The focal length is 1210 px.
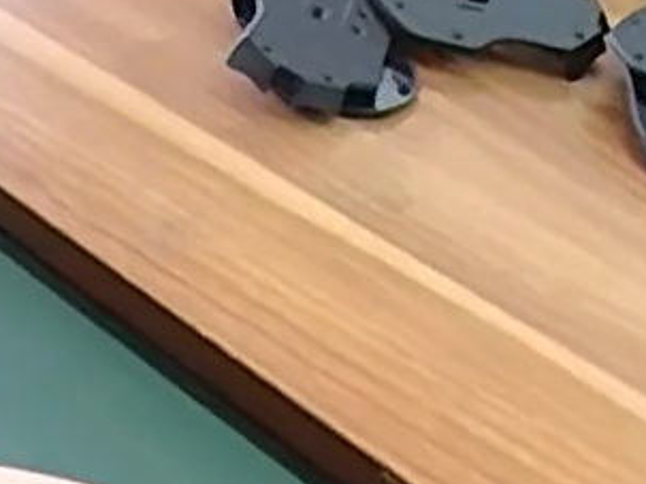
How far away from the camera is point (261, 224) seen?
49.8cm

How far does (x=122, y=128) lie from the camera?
20.94 inches

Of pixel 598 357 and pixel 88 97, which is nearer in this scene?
pixel 598 357

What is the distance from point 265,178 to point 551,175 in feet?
0.431

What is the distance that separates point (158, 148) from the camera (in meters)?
0.524

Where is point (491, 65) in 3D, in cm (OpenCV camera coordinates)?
(8.2, -8.7, 60.3)

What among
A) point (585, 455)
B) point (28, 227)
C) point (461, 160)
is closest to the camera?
point (585, 455)

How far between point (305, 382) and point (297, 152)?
0.136 meters

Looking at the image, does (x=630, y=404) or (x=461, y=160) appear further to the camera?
(x=461, y=160)

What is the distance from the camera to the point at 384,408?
439 millimetres

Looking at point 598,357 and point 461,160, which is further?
point 461,160

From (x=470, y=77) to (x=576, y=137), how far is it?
5.8 centimetres

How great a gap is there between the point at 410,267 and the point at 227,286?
7.6 cm

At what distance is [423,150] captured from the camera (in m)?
0.560

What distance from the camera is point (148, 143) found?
0.526 m

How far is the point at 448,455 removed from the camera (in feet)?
1.413

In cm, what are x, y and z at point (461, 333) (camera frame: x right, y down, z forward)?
(5.2, 3.4, 46.7)

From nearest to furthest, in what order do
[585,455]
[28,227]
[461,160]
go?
[585,455] → [28,227] → [461,160]

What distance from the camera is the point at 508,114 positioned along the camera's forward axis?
23.05 inches

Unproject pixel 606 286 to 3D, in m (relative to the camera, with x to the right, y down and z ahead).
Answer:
(0.113, 0.018, 0.503)

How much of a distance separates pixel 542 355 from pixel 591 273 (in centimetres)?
5.8

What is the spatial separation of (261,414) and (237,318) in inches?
1.51

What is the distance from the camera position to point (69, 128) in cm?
52.8
